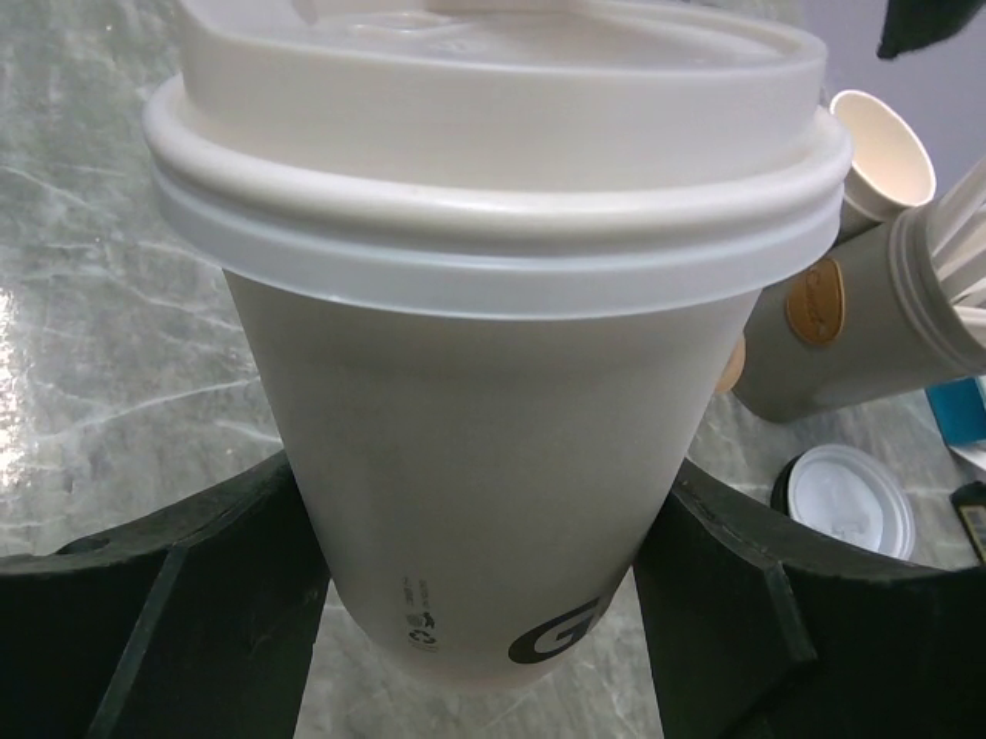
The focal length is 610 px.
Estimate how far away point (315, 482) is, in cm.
8.8
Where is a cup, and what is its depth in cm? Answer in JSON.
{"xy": [891, 180], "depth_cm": 36.9}
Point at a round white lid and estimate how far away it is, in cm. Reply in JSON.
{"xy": [843, 493], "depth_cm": 42.9}
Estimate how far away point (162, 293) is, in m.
0.296
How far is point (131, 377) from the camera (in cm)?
28.0
